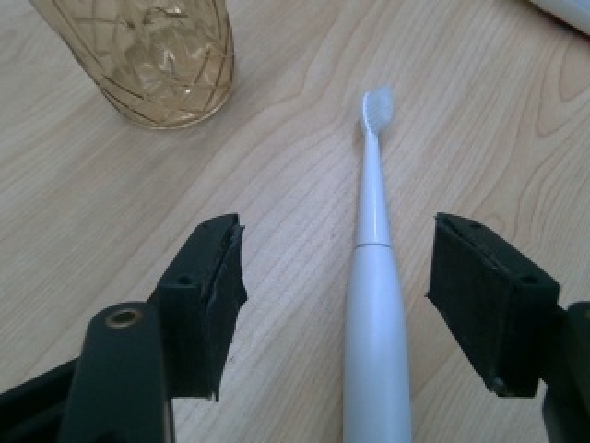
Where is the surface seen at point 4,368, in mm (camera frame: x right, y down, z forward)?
(-123, 62, 168)

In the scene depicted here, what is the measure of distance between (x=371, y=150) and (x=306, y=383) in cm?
11.1

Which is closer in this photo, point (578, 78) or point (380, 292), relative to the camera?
point (380, 292)

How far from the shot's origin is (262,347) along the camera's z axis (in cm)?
17.1

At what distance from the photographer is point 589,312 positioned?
67 millimetres

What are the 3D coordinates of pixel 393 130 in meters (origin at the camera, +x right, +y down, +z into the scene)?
(0.051, -0.047, 0.207)

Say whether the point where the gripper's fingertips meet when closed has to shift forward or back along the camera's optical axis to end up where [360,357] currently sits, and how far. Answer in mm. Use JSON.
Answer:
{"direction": "forward", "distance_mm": 40}

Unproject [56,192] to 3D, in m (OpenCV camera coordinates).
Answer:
(-0.117, -0.014, 0.196)

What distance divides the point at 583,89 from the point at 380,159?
4.83 inches

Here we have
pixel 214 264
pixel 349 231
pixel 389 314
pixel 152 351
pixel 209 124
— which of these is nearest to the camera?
pixel 152 351

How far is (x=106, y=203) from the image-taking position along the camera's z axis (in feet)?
0.635

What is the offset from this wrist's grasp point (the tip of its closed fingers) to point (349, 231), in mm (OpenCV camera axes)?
(16, -3, 75)

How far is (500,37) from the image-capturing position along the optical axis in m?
0.227

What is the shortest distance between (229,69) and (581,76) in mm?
191

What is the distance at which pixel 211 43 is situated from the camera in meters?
0.177

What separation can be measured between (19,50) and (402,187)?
227 mm

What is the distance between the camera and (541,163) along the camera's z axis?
0.655 ft

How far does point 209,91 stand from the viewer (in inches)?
7.68

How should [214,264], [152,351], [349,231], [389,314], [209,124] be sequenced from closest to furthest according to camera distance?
[152,351], [214,264], [389,314], [349,231], [209,124]

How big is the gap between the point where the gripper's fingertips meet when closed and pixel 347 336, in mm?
61

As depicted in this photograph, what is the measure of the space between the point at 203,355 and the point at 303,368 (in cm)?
10.3

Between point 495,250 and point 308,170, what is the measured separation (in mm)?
126

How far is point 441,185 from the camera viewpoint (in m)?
0.196

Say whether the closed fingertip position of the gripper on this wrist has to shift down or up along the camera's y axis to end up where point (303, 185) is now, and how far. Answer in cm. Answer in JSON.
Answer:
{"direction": "up", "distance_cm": 2.5}

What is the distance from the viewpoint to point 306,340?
0.171 meters

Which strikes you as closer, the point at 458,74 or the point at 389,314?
the point at 389,314
